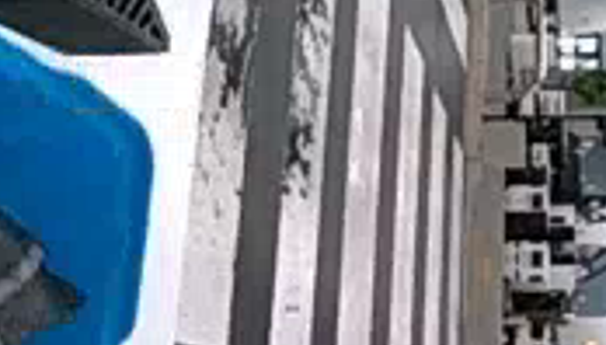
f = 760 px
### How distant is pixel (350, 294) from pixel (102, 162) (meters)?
3.155 meters

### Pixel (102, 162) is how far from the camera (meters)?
0.445 meters

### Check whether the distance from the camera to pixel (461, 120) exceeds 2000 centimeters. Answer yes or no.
No

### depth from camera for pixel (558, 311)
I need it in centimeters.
935.8 centimeters

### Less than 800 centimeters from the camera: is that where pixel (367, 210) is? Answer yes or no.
Yes

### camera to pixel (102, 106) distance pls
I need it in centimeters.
42.6 centimeters

